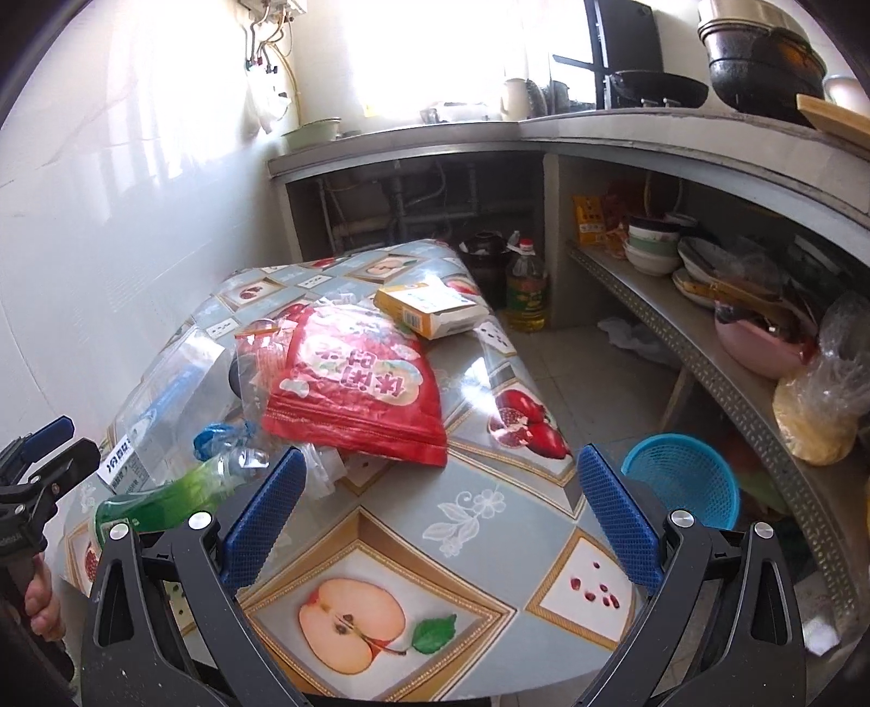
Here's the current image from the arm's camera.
Assuming the blue basket at pixel (680, 479) stays put, should the oil bottle be carried down or up in the picture to reach it? down
Which lateral direction should the blue basket at pixel (680, 479) be displaced in so that it is horizontally centred in the frame, the camera remaining stationary? left
How do I get the red snack bag at pixel (359, 386) to the location of the blue basket at pixel (680, 479)? Answer in camera directions: left/right, up/down, forward/back. (Unit: mm) right by 557 millimetres, down by 231 millimetres and forward by 286 millimetres
With the red snack bag at pixel (359, 386) as the goal, is the required motion of the oil bottle to the left or to the right in the image? left
Is the oil bottle too wide to grasp if the fingers open to 320 millimetres? Answer yes or no. no
